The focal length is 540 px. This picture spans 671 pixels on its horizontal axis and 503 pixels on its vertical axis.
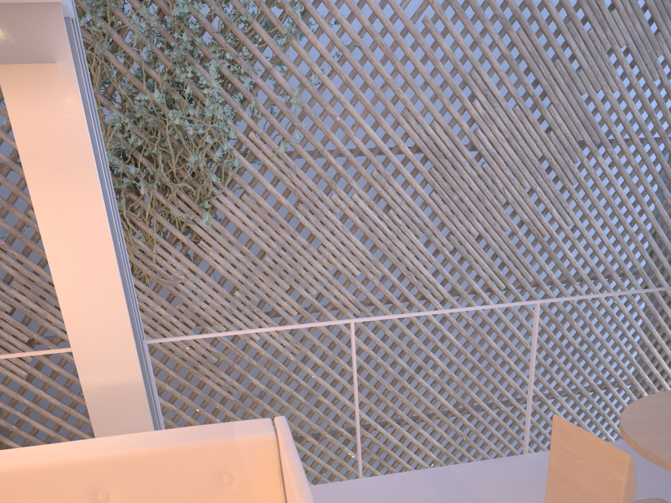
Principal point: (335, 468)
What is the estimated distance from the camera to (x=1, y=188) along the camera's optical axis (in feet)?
11.8

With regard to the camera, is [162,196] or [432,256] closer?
[162,196]

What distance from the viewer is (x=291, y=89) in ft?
8.50

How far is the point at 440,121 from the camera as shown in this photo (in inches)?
112

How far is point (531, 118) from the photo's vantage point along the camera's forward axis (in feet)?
9.78

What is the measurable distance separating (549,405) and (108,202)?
3.21m

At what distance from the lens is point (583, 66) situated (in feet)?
9.72

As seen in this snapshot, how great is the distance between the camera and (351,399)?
11.0 ft

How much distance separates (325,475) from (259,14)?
3.25 metres

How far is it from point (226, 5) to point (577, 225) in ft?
7.37

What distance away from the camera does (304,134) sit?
2.68 m

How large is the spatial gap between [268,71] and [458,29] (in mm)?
2061

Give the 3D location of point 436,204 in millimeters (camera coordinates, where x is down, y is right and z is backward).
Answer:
(-1477, 567, -3021)

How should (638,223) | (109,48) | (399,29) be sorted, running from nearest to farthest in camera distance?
(109,48) → (638,223) → (399,29)

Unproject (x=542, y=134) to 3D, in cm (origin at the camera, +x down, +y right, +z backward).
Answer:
(-188, 116, -303)

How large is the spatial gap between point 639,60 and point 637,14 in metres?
0.21

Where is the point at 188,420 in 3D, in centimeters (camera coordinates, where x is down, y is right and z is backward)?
(-27, -83, -303)

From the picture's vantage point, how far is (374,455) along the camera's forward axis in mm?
3478

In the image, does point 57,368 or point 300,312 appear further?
point 300,312

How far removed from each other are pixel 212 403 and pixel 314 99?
5.33 ft

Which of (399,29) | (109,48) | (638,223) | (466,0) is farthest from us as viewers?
(399,29)

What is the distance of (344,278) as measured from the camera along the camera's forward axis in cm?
426
